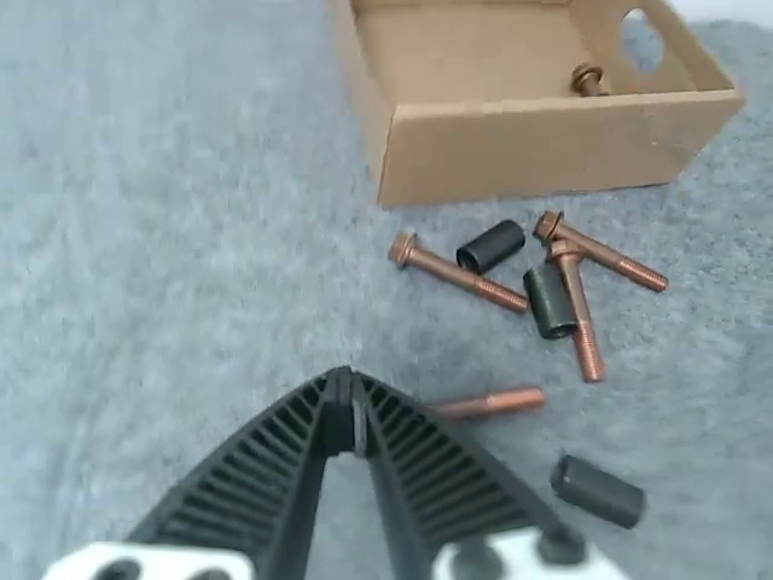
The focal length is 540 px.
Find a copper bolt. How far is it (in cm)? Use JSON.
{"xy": [489, 402], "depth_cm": 24.2}
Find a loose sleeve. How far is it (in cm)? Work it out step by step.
Location: (599, 489)
Edge pixels: (588, 511), (607, 473)
Span in pixels = √((607 - 588)² + (511 - 473)²) = 42 px
Physical span ≈ 1.8 cm
Depth = focal length × physical span / span in pixels = 540 × 1.8 / 42 = 23.1 cm
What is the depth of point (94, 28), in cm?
35.2
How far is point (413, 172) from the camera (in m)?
0.28
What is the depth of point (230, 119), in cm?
32.2
